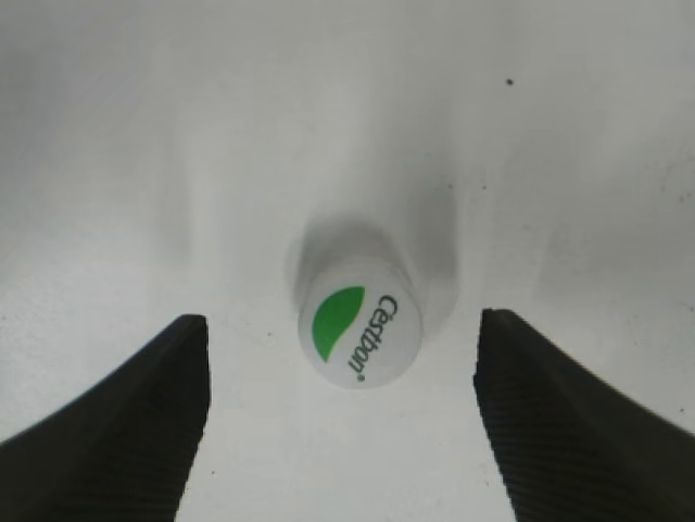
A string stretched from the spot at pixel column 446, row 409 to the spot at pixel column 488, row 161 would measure 2.4 inches.
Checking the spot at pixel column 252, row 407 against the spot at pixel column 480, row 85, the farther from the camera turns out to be the spot at pixel column 252, row 407.
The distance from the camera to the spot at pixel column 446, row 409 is 5.2 inches.
